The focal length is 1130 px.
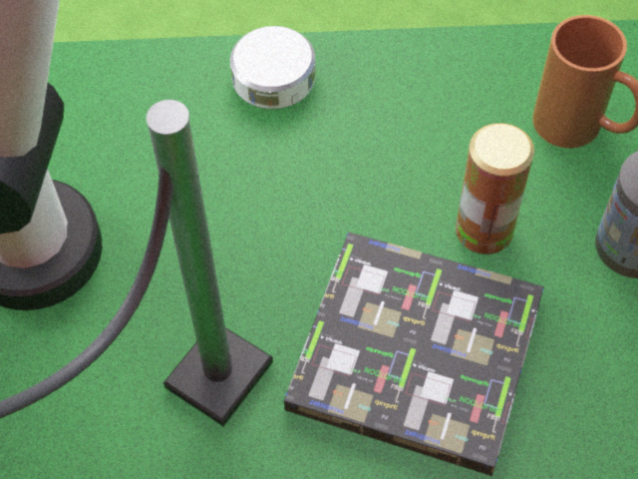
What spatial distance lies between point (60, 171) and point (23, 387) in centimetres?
23.0

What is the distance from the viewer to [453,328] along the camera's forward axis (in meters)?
0.980

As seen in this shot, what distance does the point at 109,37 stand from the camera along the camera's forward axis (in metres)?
2.355

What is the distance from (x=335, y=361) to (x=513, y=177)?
0.215 metres

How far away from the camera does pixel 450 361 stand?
0.964 metres

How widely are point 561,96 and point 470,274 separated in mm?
190

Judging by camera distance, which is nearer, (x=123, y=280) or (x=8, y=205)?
(x=8, y=205)

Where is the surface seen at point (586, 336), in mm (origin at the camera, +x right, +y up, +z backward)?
(234, -85, -998)

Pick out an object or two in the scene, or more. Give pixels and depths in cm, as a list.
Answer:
- box (416, 352): 96.8 cm
- mug (580, 89): 103.0 cm
- can (273, 67): 111.8 cm

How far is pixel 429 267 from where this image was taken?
3.320 ft

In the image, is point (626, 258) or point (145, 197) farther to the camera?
point (145, 197)

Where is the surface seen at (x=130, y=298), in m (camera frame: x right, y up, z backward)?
(-0.126, -0.040, -0.750)

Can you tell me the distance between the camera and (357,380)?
95.5cm

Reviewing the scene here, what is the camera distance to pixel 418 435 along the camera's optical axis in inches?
36.57

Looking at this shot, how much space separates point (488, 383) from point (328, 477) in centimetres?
15.5

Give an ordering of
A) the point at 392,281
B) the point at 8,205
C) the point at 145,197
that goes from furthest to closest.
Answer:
1. the point at 145,197
2. the point at 392,281
3. the point at 8,205

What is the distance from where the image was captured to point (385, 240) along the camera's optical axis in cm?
105.2

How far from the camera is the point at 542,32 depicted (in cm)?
118.3
